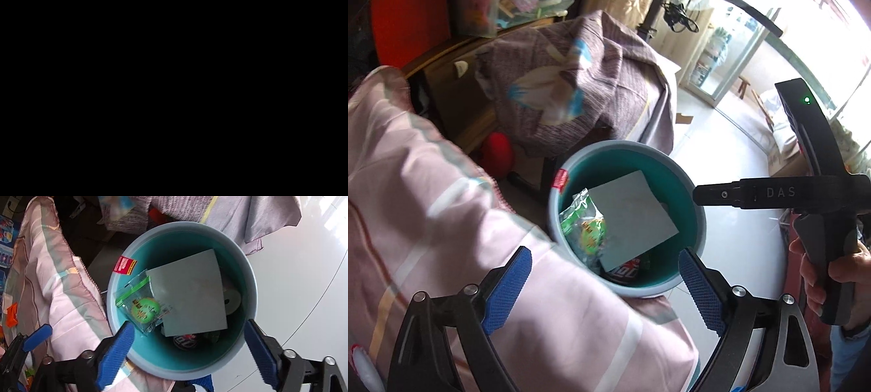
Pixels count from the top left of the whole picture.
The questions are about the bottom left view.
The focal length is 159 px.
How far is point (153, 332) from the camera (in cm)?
30.8
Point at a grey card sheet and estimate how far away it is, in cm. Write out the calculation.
Pixel: (192, 292)
Edges: (180, 260), (201, 332)
Size in the image = √((201 − 180)² + (332 − 260)²) = 75 px
Physical size ≈ 12.5 cm
Distance from the camera = focal length × physical size / size in the image = 159 × 12.5 / 75 = 26.5 cm
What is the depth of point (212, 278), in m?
0.25
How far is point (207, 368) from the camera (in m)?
0.19
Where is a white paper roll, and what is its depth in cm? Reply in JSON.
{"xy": [233, 300], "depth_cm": 26.3}
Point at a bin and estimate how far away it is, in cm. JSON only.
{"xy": [120, 269], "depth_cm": 25.5}
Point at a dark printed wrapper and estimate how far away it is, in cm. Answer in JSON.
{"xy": [185, 341], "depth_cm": 29.3}
